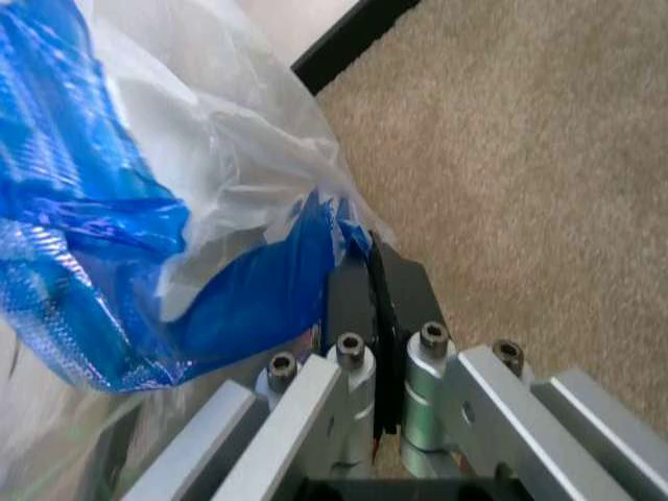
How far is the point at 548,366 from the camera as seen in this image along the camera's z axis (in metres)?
0.268

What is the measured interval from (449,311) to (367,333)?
0.816 feet

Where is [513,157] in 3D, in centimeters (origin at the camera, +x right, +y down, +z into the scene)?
(17.9, -7.1, 32.7)

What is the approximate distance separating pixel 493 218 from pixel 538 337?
0.090m

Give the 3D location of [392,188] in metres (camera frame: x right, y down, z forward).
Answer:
(0.073, -0.056, 0.388)

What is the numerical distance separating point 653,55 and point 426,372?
0.358 meters

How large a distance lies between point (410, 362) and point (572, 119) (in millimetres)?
321

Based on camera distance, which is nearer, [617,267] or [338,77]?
[617,267]

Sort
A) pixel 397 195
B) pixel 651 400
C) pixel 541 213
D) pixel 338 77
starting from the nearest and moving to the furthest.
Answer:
1. pixel 651 400
2. pixel 541 213
3. pixel 397 195
4. pixel 338 77

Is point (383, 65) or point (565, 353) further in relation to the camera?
point (383, 65)

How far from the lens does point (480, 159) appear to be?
343 mm

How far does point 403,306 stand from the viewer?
100mm

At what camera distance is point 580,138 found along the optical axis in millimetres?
300

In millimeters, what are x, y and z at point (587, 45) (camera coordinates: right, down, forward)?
(246, -149, 318)

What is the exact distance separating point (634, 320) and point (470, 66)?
0.798ft

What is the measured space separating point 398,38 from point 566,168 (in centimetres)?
24.3

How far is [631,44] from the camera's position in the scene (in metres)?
0.299

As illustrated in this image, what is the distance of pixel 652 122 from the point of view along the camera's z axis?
0.901 feet

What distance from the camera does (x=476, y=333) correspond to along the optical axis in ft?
0.992

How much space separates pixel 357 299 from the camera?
105 mm

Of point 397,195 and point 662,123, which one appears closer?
point 662,123

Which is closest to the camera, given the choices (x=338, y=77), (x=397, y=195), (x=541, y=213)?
(x=541, y=213)

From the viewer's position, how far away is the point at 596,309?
10.30 inches
